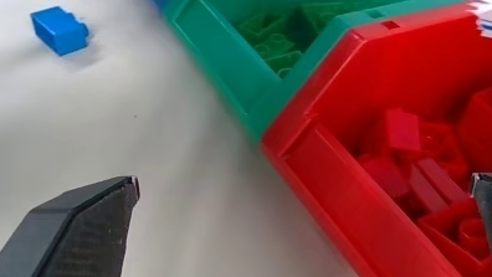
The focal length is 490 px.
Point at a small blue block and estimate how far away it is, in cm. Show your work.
Location: (57, 27)
Endpoints: (40, 11), (81, 48)
Span in the image = √((81 − 40)² + (48 − 11)²) = 55 px
Actual span ≈ 3.3 cm
Depth = focal length × actual span ÷ span in the image = 490 × 3.3 ÷ 55 = 29.4 cm
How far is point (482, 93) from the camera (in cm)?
24.6
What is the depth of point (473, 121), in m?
0.247
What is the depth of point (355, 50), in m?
0.204
